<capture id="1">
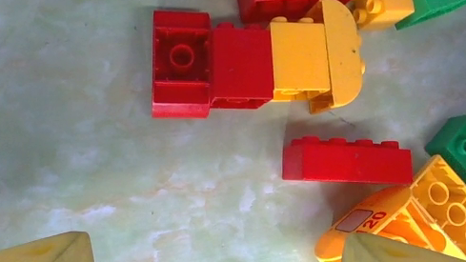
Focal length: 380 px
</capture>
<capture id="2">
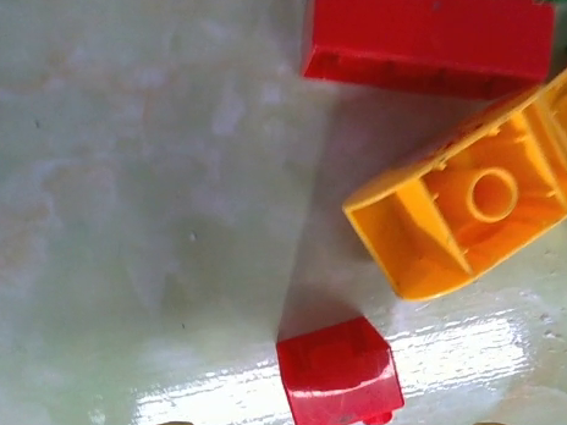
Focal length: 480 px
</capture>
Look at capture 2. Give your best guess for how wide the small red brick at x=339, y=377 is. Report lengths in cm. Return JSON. {"answer_cm": 3.2}
